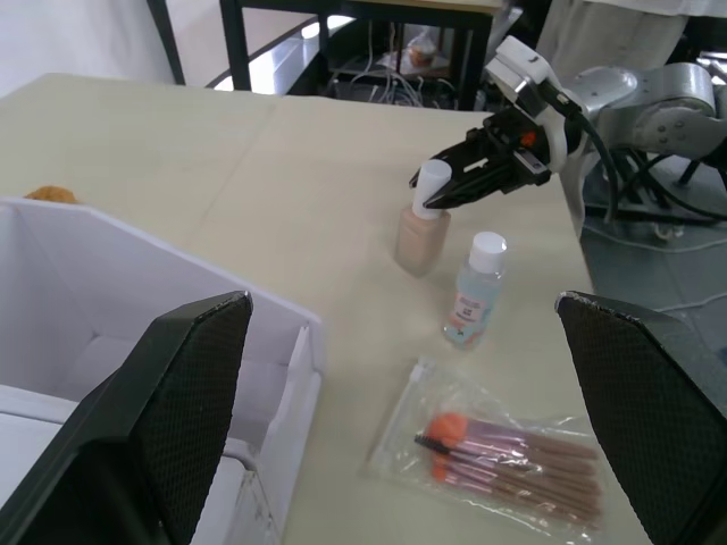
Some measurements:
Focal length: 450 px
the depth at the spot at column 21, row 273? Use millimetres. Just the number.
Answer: 266
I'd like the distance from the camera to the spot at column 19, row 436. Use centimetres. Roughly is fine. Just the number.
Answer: 17
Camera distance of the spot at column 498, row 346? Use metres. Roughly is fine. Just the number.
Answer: 0.37
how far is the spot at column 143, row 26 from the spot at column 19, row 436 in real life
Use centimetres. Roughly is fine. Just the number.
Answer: 128
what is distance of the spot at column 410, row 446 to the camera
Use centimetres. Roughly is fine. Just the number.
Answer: 30
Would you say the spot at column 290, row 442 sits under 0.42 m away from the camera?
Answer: Yes.
